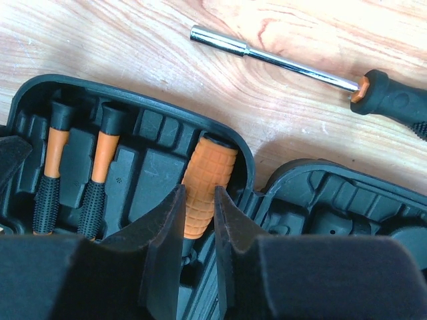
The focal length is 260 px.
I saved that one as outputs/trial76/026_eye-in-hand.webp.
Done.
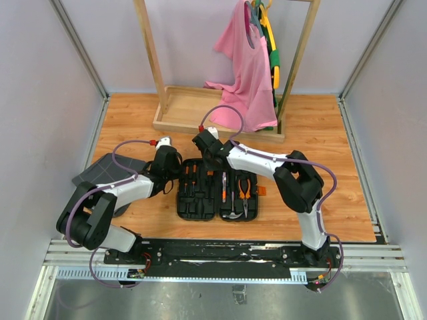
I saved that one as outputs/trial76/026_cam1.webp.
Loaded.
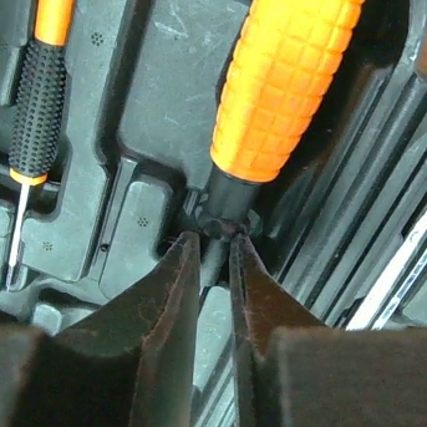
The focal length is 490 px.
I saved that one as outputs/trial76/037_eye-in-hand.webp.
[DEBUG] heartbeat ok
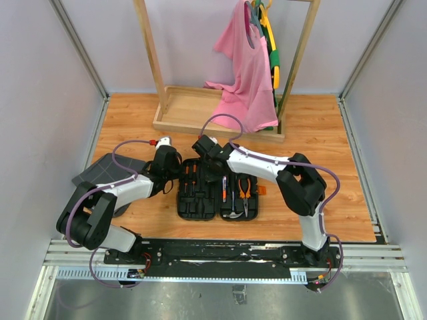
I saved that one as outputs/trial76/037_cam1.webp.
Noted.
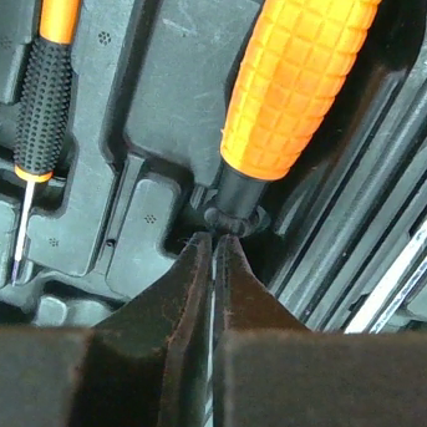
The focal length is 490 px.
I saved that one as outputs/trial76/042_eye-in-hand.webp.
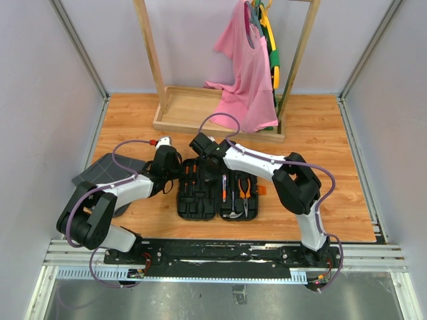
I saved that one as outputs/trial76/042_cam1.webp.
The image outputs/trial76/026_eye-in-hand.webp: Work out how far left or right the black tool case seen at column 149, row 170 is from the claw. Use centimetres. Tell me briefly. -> About 3.2 cm left.
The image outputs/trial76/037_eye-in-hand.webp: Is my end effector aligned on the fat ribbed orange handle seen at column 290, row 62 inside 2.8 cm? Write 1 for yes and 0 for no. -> 0
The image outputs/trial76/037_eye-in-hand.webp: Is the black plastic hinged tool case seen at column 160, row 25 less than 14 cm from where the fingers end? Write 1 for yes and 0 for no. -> 1
